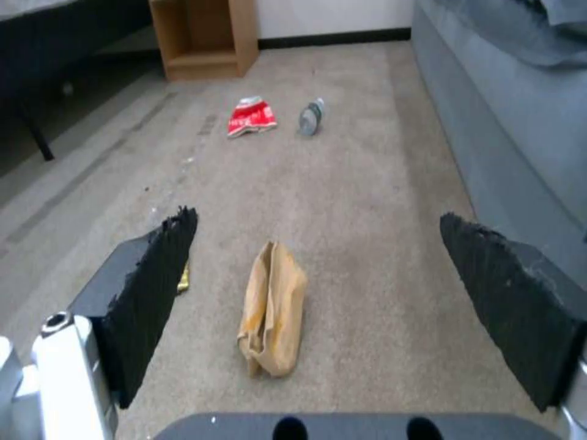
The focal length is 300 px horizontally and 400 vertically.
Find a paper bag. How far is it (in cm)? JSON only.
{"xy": [272, 308], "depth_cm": 45.0}
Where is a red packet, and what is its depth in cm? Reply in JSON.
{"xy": [251, 115], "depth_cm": 100.9}
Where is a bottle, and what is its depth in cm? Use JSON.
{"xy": [310, 115], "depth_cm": 92.0}
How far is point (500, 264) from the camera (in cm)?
9.0
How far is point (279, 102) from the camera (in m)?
1.159
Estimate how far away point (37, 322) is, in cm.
55.0
